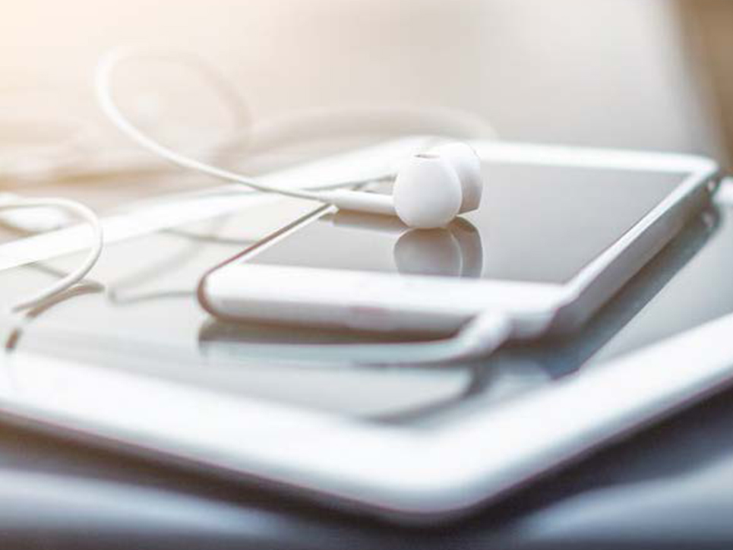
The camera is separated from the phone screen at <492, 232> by 42 cm.
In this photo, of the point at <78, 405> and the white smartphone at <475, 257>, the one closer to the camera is the point at <78, 405>.
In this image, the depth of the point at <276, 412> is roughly 33 cm.
